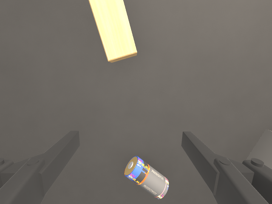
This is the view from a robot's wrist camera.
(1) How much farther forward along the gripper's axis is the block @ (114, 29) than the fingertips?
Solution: 4.2 centimeters more.
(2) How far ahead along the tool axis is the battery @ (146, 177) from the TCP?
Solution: Around 4.0 centimeters to go.
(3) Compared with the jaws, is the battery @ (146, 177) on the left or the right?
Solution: Confirmed: right.
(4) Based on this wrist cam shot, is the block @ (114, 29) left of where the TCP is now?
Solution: yes
